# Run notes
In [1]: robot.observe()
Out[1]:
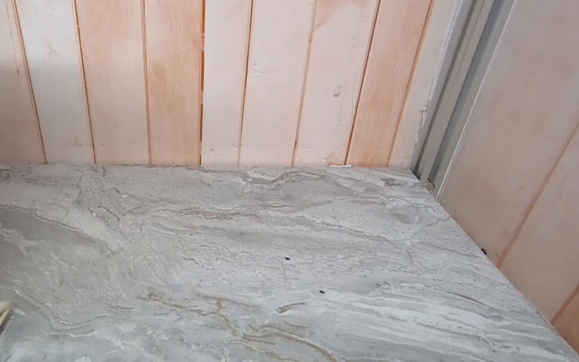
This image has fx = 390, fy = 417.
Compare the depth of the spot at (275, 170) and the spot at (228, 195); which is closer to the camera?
The spot at (228, 195) is closest.
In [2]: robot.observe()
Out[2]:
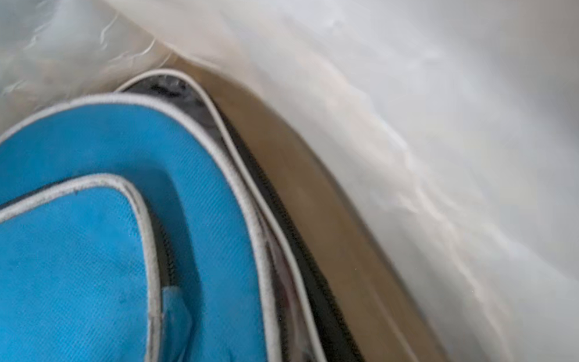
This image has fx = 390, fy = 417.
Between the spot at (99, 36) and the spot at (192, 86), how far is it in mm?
My estimate is 50 millimeters.
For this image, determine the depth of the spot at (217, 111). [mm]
About 143 millimeters.
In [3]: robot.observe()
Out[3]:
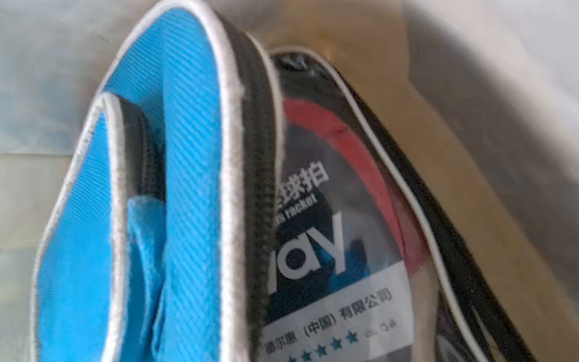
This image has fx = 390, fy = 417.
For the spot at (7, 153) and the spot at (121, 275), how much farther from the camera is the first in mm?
My estimate is 66 millimeters.
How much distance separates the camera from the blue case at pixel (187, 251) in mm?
Depth: 71 millimeters.
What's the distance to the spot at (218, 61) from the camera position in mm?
I'd estimate 79 millimeters.
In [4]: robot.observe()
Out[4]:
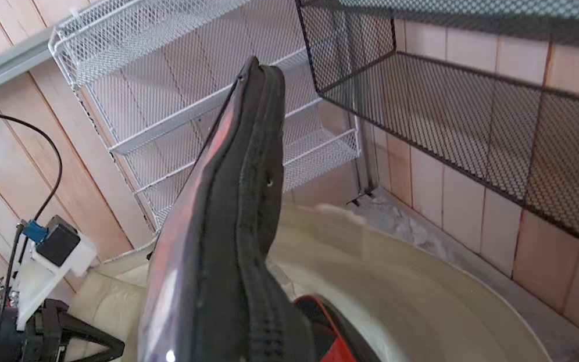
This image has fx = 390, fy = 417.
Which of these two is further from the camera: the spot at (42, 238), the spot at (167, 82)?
The spot at (167, 82) is farther.
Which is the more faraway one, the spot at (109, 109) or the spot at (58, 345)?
The spot at (109, 109) is more distant.
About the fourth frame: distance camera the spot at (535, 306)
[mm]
It's roughly 522 millimeters from the lens.
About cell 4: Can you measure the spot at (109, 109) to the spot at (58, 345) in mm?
Straight line: 357 millimeters.
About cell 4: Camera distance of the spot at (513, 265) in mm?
574 millimeters or so.
